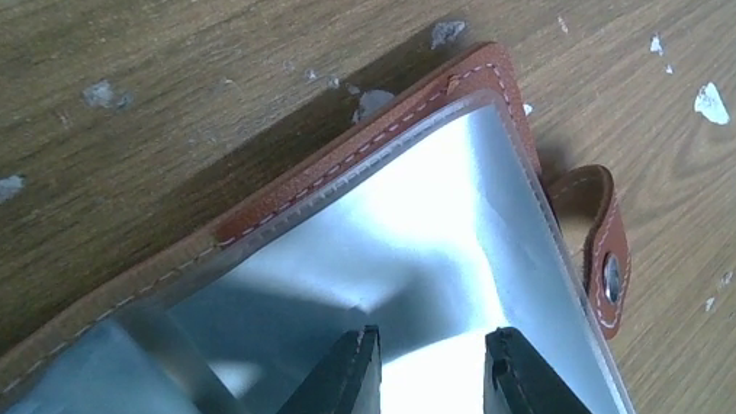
**to point at the leather cover seen at 189,263 how must the gripper move in left right and up down
Answer in cm. Reply in plain English.**
Approximately 3.4 centimeters to the left and 2.4 centimeters up.

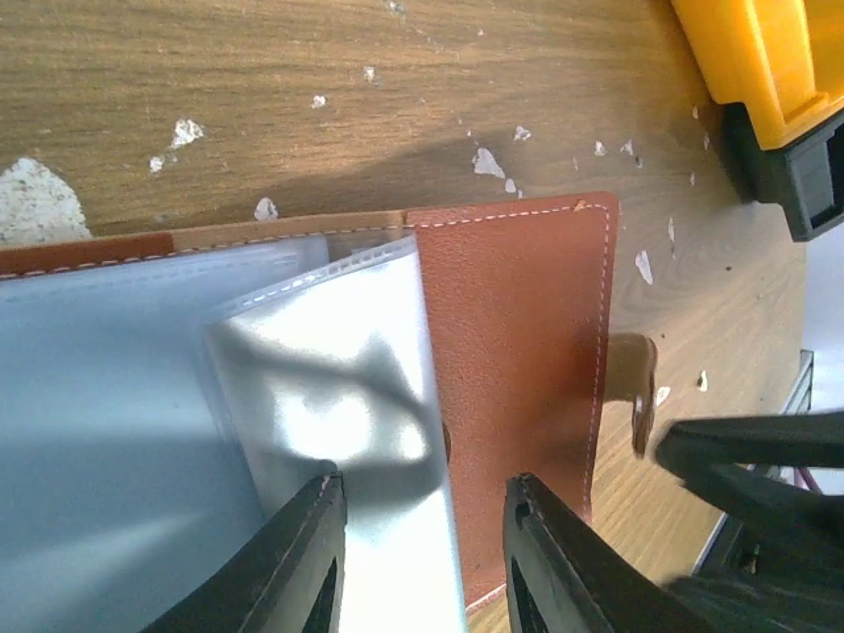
**to point at the orange bin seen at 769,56 how must the gripper move in left right and up down
Answer in cm. Reply in plain English.**
Approximately 13.9 centimeters to the right and 8.0 centimeters up.

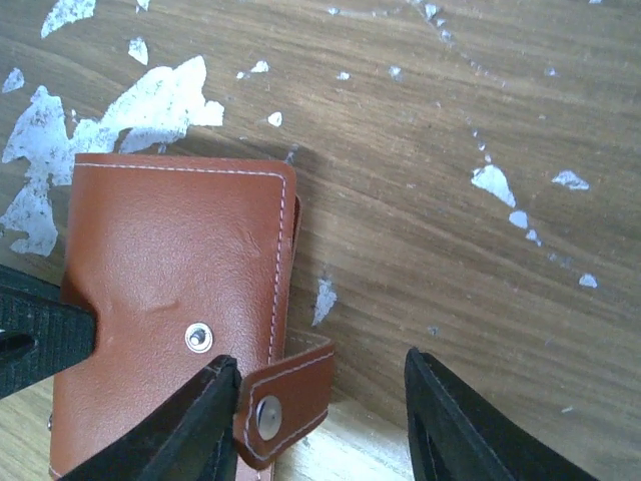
**to point at the leather cover seen at 181,241 how must the gripper move in left right and up down
Answer in cm. Reply in plain English.**
Approximately 4.1 centimeters to the left and 2.2 centimeters up.

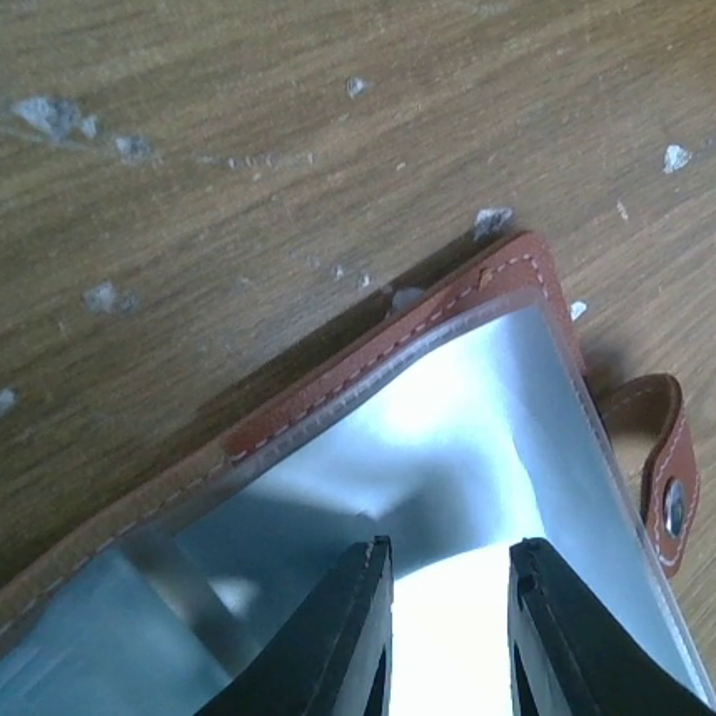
**to point at the leather cover seen at 645,406 how must the gripper move in left right and up down
Answer in cm. Reply in plain English.**
Approximately 3.5 centimeters to the right and 1.2 centimeters up.

